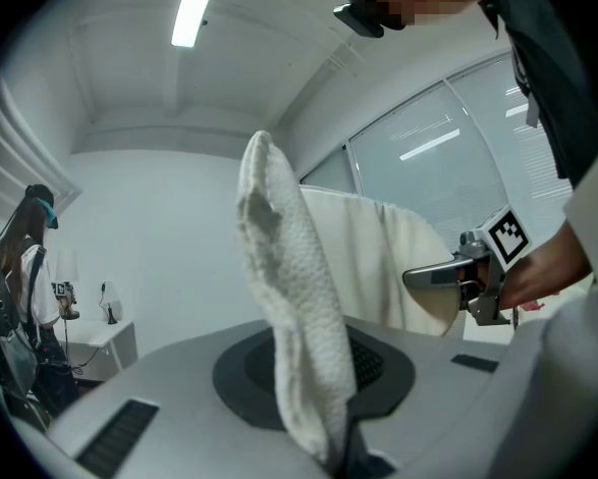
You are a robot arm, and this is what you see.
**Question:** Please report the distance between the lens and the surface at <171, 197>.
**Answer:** around 4.4 ft

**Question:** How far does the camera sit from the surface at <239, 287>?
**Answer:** around 5.3 ft

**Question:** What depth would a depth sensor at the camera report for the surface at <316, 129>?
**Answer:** around 6.1 ft

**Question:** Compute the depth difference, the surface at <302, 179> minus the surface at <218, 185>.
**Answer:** around 1.9 ft

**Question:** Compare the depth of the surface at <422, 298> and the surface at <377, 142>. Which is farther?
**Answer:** the surface at <377, 142>

